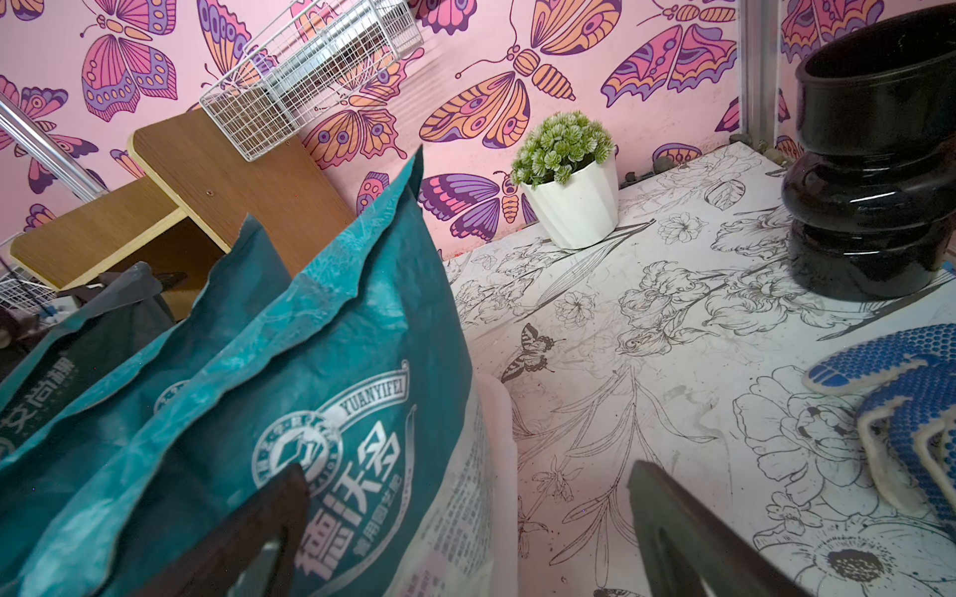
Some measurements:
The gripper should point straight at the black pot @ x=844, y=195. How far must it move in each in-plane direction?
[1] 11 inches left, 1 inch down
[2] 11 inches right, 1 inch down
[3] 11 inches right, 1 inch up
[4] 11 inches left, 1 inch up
3
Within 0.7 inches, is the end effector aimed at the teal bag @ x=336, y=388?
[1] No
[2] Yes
1
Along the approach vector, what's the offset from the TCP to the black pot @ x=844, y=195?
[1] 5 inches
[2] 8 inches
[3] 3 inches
2
